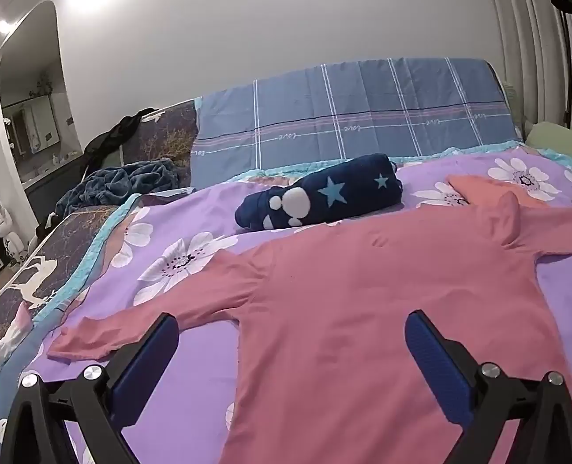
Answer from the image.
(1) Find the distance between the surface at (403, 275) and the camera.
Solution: 33.8 cm
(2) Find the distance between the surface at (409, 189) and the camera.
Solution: 59.3 cm
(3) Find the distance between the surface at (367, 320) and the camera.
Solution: 29.3 cm
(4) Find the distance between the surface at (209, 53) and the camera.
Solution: 114.2 cm
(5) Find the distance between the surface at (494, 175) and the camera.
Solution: 57.9 cm
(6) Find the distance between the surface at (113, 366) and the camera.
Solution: 6.9 cm
